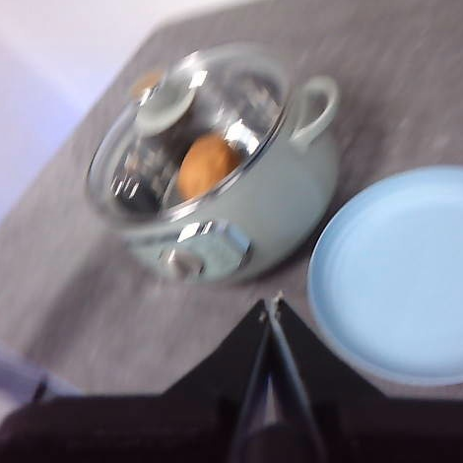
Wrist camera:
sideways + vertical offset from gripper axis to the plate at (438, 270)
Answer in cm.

right by 14.2 and down by 9.9

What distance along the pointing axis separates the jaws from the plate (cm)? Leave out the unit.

22.1

